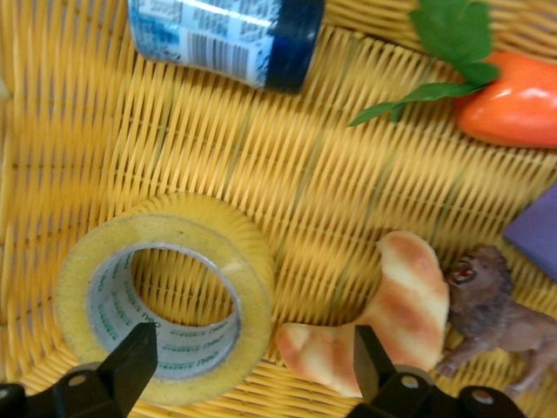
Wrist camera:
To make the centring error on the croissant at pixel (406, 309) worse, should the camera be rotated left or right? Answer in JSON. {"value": "left"}
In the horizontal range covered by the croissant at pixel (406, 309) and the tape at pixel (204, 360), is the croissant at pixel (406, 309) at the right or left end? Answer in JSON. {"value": "right"}
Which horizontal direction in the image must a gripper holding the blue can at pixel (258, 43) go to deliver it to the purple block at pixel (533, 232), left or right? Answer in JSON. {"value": "right"}
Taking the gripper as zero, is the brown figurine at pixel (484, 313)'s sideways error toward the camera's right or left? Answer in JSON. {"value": "right"}
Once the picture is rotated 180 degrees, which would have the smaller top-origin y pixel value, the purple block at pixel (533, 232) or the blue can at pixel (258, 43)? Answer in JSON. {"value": "the purple block"}
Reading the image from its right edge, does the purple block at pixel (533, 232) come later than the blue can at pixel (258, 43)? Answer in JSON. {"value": "no"}
